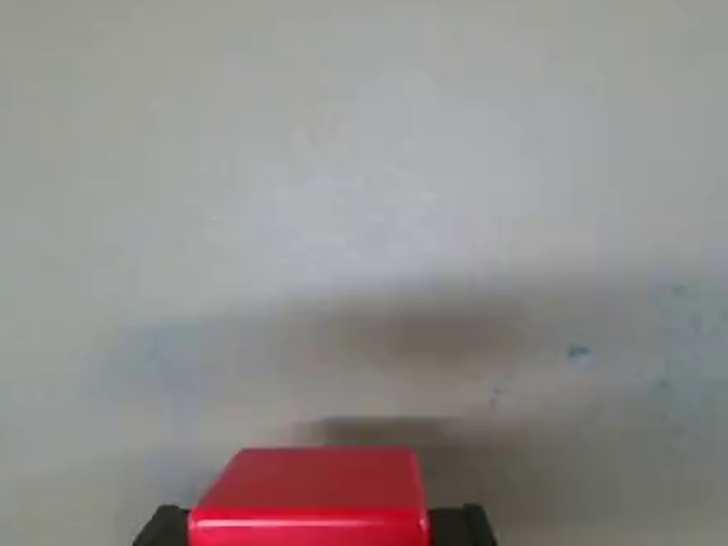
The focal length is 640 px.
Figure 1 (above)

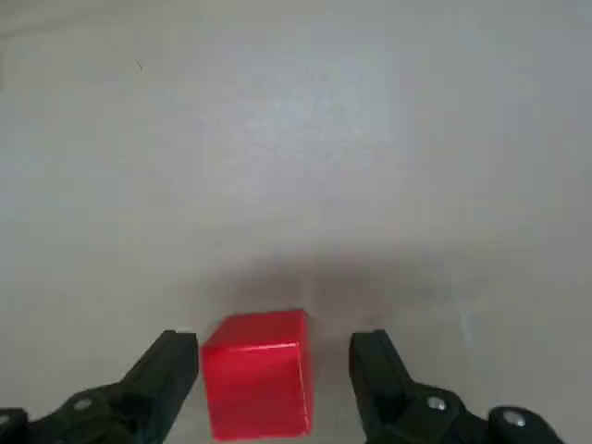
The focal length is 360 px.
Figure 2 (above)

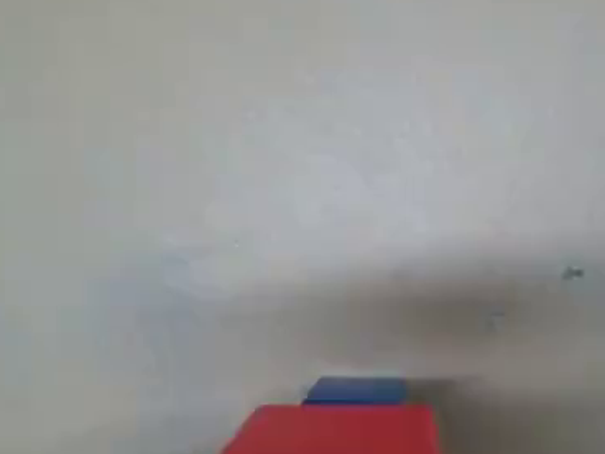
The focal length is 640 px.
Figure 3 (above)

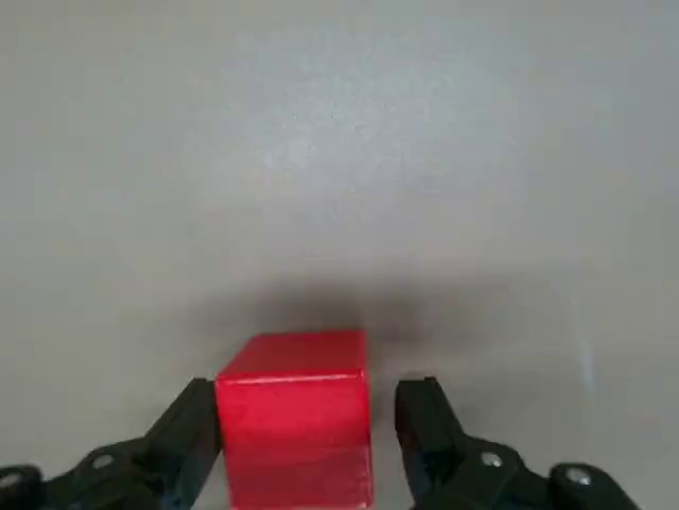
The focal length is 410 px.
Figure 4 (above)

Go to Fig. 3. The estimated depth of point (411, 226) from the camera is 23 cm.
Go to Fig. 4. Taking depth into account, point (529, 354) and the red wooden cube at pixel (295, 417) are 11 cm apart.
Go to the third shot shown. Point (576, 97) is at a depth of 22 cm.
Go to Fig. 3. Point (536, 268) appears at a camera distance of 22 cm.
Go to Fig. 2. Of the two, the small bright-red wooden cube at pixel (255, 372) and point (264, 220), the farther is point (264, 220).
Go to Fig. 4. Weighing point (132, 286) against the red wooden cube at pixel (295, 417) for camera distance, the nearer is the red wooden cube at pixel (295, 417).
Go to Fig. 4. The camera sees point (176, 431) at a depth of 11 cm.
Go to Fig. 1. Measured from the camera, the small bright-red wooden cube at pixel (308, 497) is 12 cm away.
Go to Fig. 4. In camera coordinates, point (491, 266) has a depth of 17 cm.
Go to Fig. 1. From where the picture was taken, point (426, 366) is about 23 cm away.
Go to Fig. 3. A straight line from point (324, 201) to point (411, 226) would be 3 cm long.
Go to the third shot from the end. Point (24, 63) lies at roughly 22 cm from the camera.
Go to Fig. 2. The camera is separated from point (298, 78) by 21 cm.
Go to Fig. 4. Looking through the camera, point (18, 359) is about 18 cm away.
